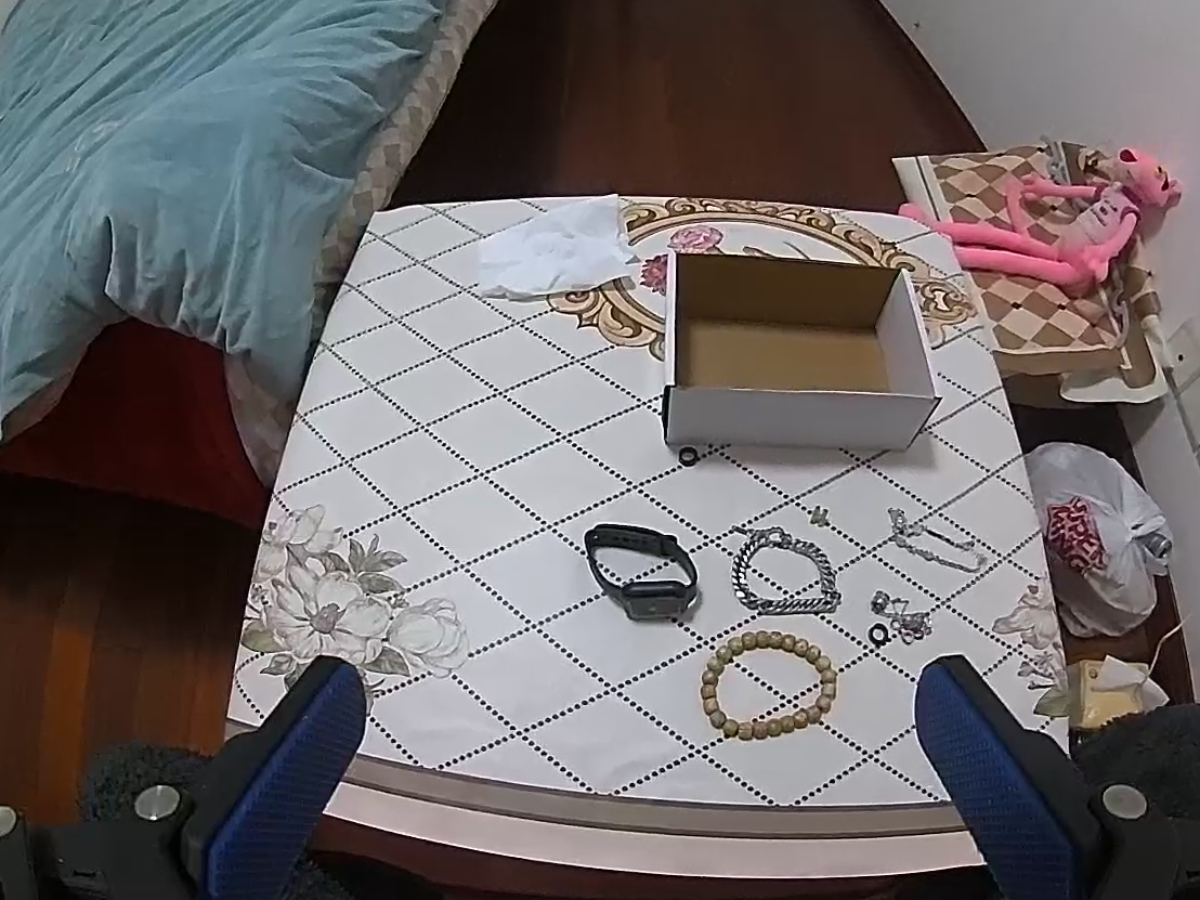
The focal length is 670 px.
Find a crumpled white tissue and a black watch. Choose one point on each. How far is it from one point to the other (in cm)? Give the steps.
Crumpled white tissue: at (553, 248), depth: about 55.1 cm
Black watch: at (642, 573), depth: about 42.2 cm
Difference across the image: about 26.7 cm
Depth difference = 55.1 - 42.2 = 12.9 cm
Straight-line distance = sqrt(difference across the image^2 + depth difference^2) = sqrt(26.7^2 + 12.9^2) = 29.7 cm
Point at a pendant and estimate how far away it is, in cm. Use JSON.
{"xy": [900, 622], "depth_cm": 40.4}
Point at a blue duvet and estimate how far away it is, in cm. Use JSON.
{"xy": [126, 143], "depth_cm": 40.6}
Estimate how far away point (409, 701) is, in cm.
38.0
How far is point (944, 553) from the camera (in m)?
0.43
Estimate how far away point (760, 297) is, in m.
0.50
